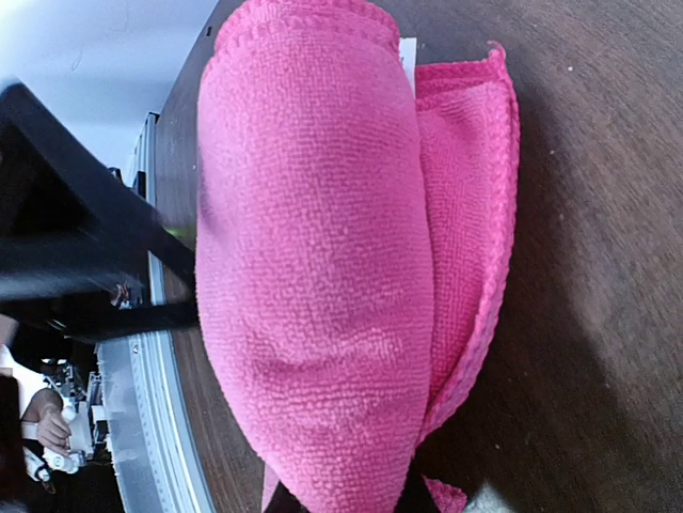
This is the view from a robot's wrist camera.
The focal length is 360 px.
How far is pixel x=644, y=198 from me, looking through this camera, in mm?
66 mm
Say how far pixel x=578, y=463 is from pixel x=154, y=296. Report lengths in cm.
35.0 cm
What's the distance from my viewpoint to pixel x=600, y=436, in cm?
6.7 cm
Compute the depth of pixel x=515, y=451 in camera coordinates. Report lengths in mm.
82 mm
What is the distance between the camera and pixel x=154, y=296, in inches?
12.5 in
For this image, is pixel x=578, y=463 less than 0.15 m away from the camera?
yes
